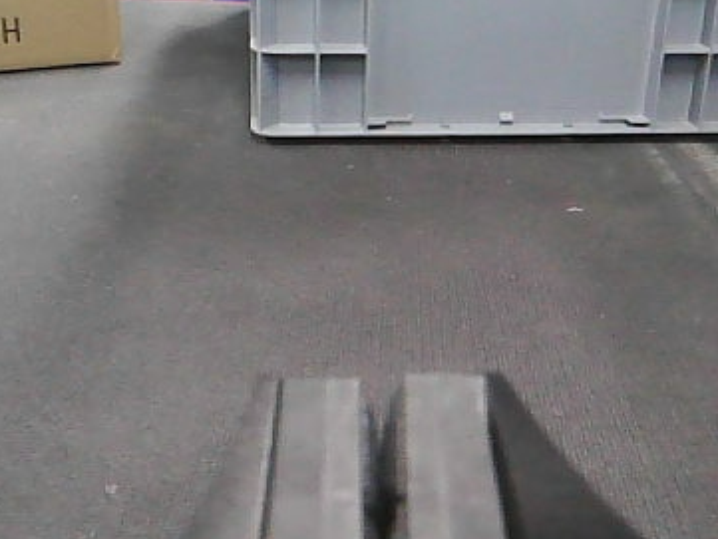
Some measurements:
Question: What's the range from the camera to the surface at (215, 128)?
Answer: 78.6 cm

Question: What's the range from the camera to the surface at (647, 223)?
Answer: 62.1 cm

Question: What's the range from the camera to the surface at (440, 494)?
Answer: 9.0 cm

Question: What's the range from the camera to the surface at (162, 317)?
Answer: 50.1 cm

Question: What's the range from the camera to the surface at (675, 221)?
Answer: 62.4 cm

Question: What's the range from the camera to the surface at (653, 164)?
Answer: 72.0 cm

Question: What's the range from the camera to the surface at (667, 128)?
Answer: 76.5 cm

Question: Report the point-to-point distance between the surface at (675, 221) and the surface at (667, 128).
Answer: 16.7 cm

